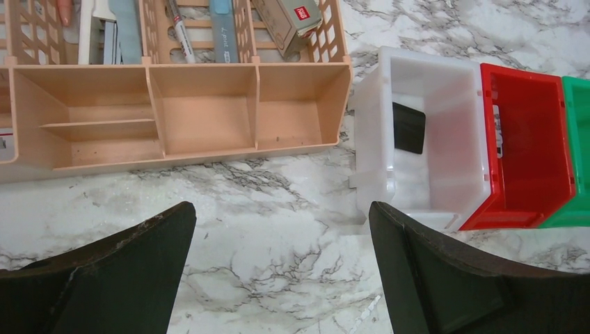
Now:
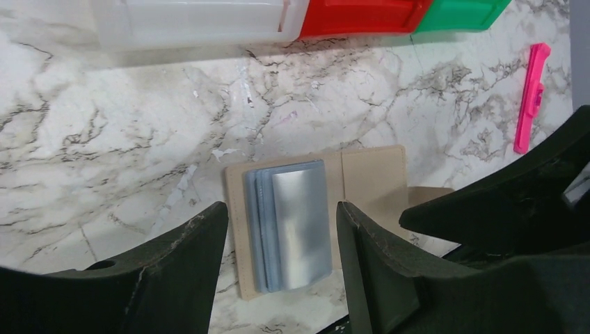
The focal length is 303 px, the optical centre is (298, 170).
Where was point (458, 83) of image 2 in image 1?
[573, 261]
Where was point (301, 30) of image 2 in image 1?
[460, 227]
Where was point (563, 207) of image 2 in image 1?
out of view
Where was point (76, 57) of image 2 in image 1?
[338, 227]
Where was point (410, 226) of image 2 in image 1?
out of view
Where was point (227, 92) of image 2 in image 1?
hidden
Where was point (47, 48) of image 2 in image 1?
[328, 222]
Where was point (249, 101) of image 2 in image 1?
hidden
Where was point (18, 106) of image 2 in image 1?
[310, 250]
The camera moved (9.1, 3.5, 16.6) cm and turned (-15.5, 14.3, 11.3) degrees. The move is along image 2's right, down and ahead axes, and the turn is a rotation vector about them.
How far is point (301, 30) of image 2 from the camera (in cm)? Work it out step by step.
Same point in image 1: (460, 227)
Lens distortion: small
Without the rotation = (460, 227) rotated by (15.5, -14.3, -11.3) degrees = (372, 120)
Shift in y = 120 - 30 = 90 px
Pixels from centre = 120 - 170 = -50 px
Depth = (focal length * move down - pixels from centre * move ahead) / shift = (303 * 3.5 - (-50) * 16.6) / 90 = (1060.5 - (-830)) / 90 = 1890.5 / 90 = 21.0 cm
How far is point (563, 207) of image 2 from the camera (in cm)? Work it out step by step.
Same point in image 1: out of view, so can't triangulate
Estimated depth: about 17.0 cm
